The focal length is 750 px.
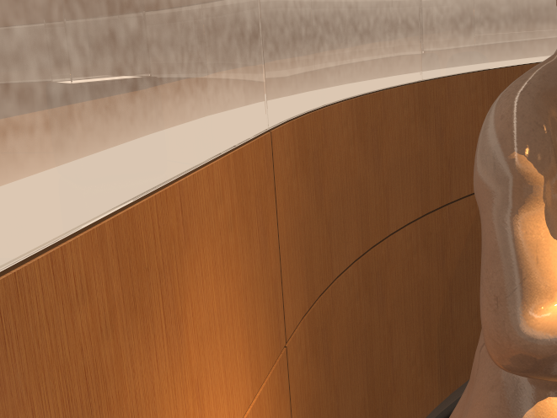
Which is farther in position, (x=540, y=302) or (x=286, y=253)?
(x=286, y=253)

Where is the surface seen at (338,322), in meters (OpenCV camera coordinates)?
(0.18, 0.34, 2.26)

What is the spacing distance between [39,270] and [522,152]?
1.84 feet

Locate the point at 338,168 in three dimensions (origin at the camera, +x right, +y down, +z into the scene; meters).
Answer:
(0.18, -0.12, 2.22)

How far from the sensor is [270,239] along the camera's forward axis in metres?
1.67

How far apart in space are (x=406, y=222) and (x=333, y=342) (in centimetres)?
72

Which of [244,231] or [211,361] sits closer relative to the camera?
[211,361]

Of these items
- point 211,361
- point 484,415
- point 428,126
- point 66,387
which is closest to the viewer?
point 66,387

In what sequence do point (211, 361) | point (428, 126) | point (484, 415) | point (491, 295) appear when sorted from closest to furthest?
point (491, 295)
point (484, 415)
point (211, 361)
point (428, 126)

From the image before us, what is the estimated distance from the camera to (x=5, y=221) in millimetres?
738

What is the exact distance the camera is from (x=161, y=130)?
1.10 metres

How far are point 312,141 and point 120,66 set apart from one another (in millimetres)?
1076

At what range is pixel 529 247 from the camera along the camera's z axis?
2.85 feet

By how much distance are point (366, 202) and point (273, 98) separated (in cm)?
84

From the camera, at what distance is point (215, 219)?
1.31m

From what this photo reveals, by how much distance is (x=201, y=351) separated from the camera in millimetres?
1246

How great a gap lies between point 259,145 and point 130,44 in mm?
606

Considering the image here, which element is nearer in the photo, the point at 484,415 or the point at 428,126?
the point at 484,415

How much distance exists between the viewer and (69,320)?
2.77 feet

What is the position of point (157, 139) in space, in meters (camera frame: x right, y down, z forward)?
(-0.18, -0.10, 1.09)

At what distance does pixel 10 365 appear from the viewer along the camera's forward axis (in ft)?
2.42

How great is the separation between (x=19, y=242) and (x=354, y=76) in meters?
1.71

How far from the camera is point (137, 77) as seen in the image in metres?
1.03
